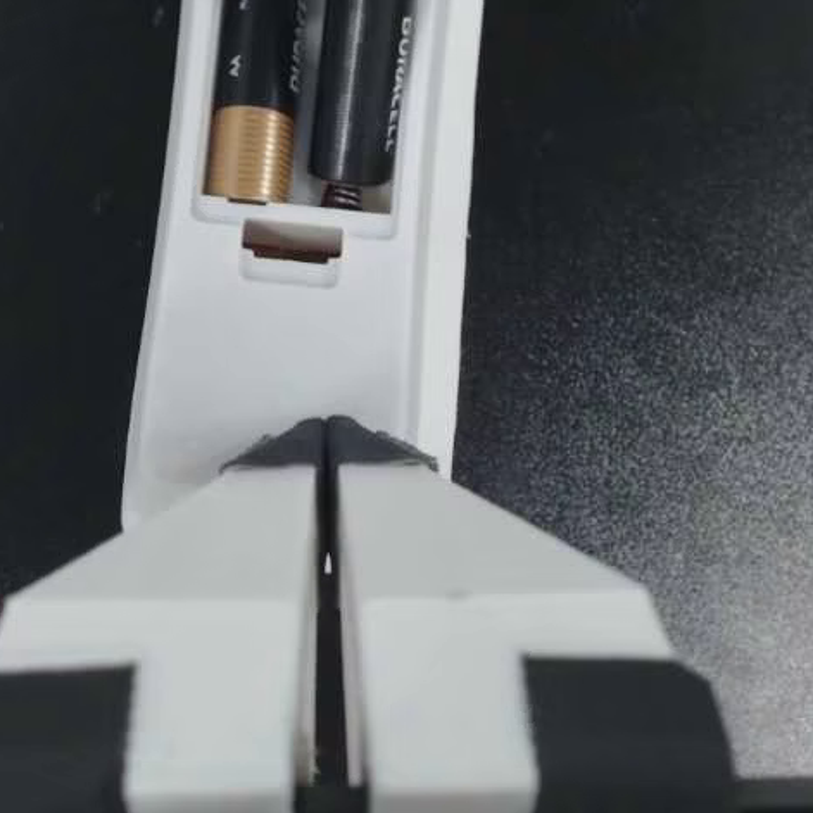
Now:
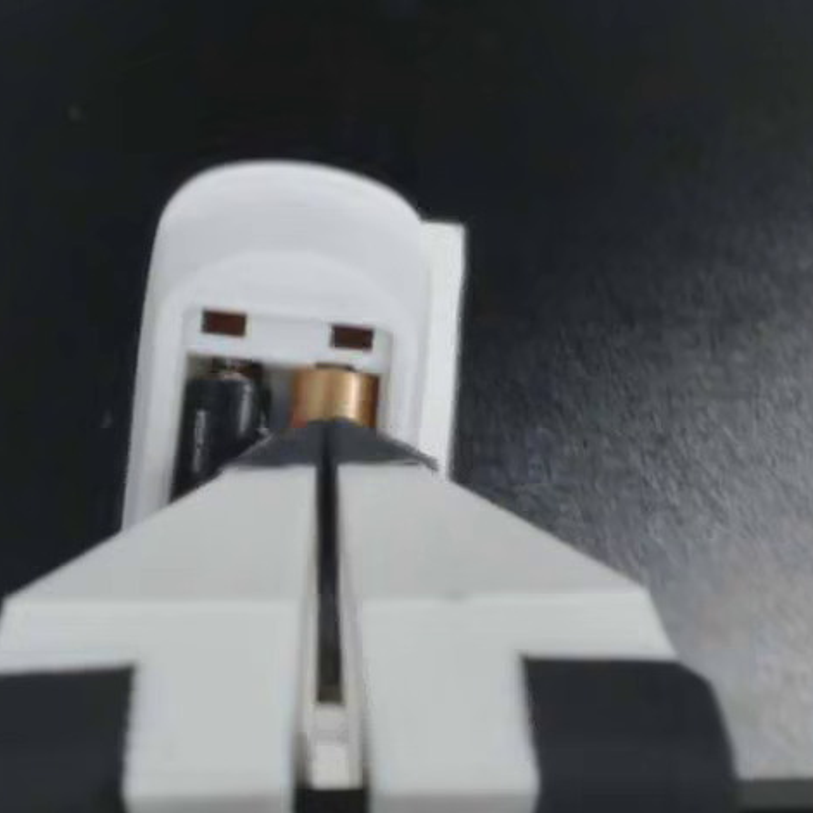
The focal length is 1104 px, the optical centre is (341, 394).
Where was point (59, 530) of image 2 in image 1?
[109, 125]
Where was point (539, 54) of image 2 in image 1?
out of view
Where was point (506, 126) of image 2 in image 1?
out of view
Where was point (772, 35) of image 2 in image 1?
out of view
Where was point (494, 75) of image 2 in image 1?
out of view
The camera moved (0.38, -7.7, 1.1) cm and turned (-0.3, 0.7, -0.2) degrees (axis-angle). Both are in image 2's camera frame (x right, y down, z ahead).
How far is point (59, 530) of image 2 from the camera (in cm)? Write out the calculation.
Same point in image 1: (109, 125)
Lens distortion: small
Corrected for the turn = (109, 125) rotated by (0.3, -0.7, 0.2) degrees = (96, 117)
Shift in y = 117 − 530 = -413 px
Pixels from centre = 117 − 394 = -277 px
Depth = (focal length × move down − pixels from centre × move ahead) ÷ shift = (1104 × (-7.7) − (-277) × 1.1) ÷ (-413) = (-8500.8 − (-304.7)) ÷ (-413) = -8196.1 ÷ (-413) = 19.8 cm
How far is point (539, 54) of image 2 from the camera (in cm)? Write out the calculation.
Same point in image 1: out of view, so can't triangulate
Depth by eye ≈ 20.5 cm
